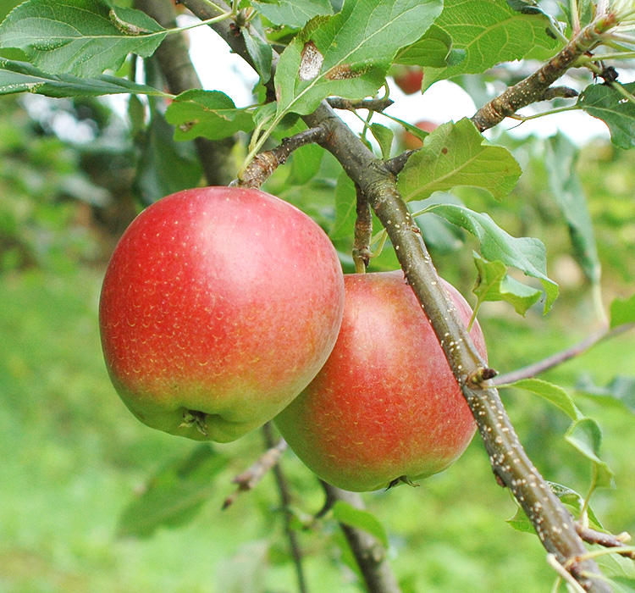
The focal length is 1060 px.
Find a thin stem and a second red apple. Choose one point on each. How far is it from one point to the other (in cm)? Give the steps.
Thin stem: at (543, 113), depth ≈ 33.3 cm
Second red apple: at (383, 392), depth ≈ 32.4 cm
Offset across the image ≈ 10.0 cm
Depth offset = 33.3 - 32.4 = 0.9 cm
Total distance = sqrt(offset across the image^2 + depth offset^2) = sqrt(10.0^2 + 0.9^2) = 10.0 cm
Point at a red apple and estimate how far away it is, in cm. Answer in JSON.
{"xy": [218, 312], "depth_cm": 29.5}
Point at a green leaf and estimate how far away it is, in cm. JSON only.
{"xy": [571, 203], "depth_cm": 52.8}
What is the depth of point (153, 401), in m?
0.305
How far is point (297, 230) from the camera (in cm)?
31.0
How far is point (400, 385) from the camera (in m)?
0.324
